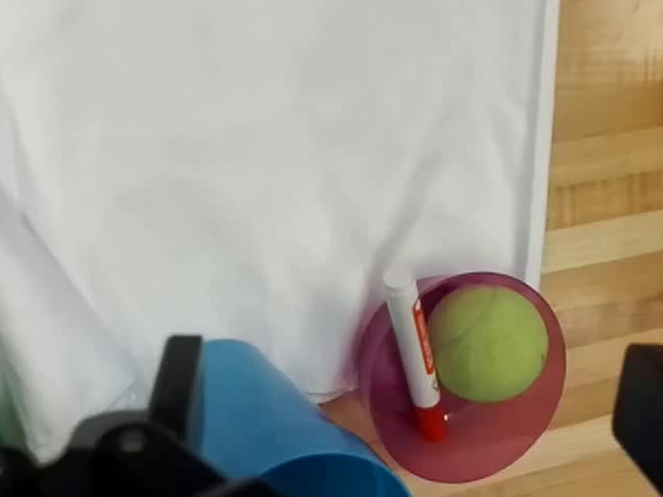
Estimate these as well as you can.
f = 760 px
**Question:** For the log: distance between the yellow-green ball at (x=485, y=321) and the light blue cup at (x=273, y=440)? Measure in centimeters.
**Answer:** 16.1 centimeters.

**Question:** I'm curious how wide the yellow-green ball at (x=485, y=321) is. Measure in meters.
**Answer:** 0.063 meters.

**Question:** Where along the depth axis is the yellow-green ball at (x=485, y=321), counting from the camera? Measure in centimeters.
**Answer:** 40.9 centimeters.

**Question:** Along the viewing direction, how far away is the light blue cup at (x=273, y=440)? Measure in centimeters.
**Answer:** 30.3 centimeters.

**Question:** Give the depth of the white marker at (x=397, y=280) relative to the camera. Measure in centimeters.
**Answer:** 40.6 centimeters.

